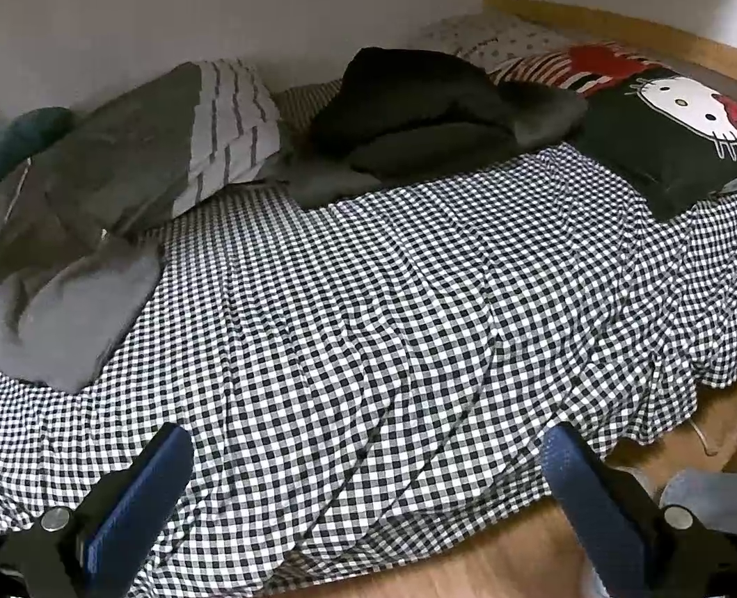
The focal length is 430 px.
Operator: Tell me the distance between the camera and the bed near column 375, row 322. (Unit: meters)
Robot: 0.487
